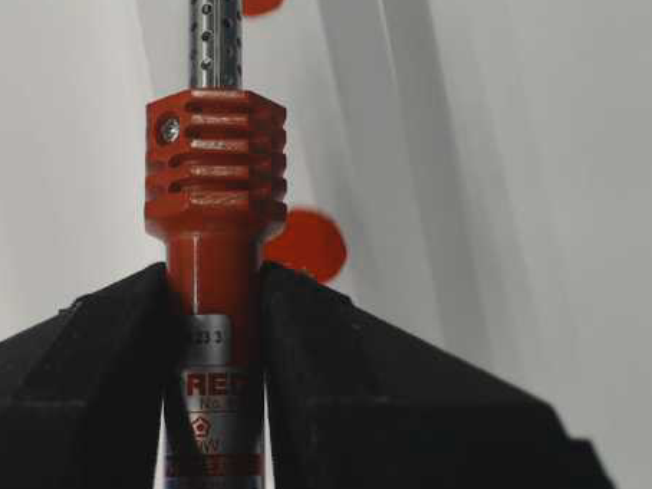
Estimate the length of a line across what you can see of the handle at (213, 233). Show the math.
Physical size ≈ 2.0 cm
Opposite edges: (154, 233), (273, 233)
Size in pixels = 273 - 154 = 119 px
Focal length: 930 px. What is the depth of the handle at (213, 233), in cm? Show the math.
Depth = focal length · physical size / size in pixels = 930 · 2.0 / 119 = 15.6 cm
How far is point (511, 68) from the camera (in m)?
0.223
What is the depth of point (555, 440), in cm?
7.8
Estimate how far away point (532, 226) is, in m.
0.221
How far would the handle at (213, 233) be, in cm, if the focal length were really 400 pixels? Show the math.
Depth = focal length · physical size / size in pixels = 400 · 2.0 / 119 = 6.7 cm
